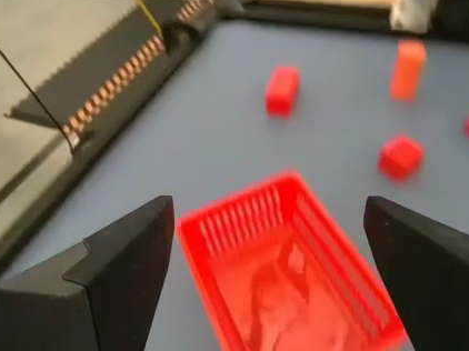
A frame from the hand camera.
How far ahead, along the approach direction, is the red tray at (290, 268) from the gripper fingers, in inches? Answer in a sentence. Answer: Along the tool axis, the red tray at (290, 268) sits beyond the tool tip by 6.3 in.
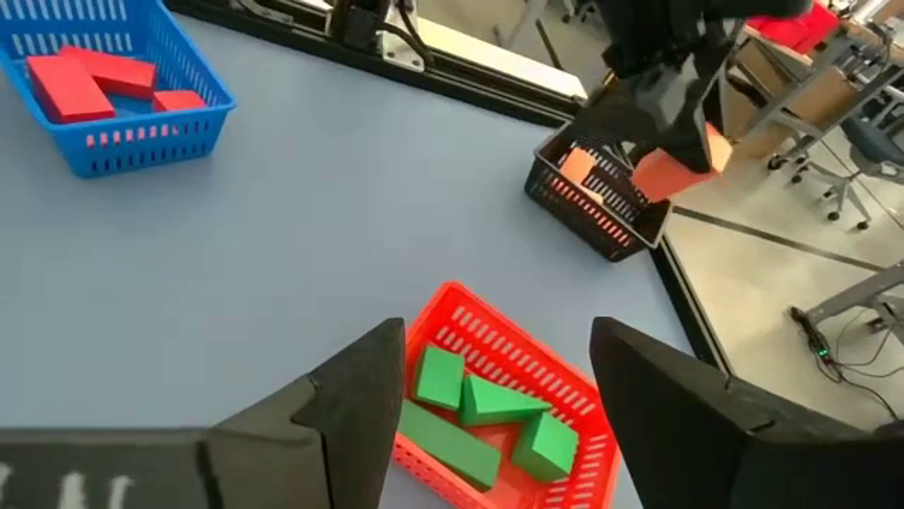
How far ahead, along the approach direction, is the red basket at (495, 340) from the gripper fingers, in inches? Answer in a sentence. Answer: Along the tool axis, the red basket at (495, 340) sits beyond the tool tip by 7.0 in.
